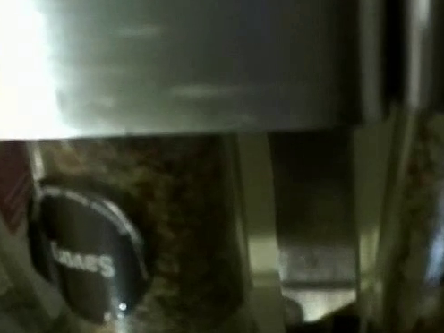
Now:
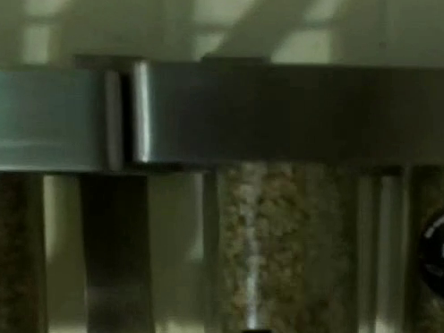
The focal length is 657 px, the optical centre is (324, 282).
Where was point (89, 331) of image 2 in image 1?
[279, 240]
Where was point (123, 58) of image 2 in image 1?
out of view
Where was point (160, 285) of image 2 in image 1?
[365, 187]
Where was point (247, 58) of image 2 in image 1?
out of view
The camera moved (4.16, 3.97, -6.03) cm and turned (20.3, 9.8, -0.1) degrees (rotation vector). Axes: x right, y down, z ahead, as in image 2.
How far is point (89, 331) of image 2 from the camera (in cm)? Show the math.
Match in image 1: (279, 240)
Lens distortion: small
Corrected for the turn = (279, 240) rotated by (-20.3, -9.8, 0.1) degrees = (158, 481)
Parallax in y = 481 - 331 = 150 px
Pixels from centre = 481 - 282 = 199 px
Depth = (focal length · move down - pixels from centre · move ahead) / parallax = (657 · 3.97 - 199 · (-6.03)) / 150 = (2608.29 - (-1199.97)) / 150 = 3808.26 / 150 = 25.4 cm
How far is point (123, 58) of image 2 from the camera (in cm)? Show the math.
Match in image 1: out of view, so can't triangulate
Depth ≈ 23.6 cm
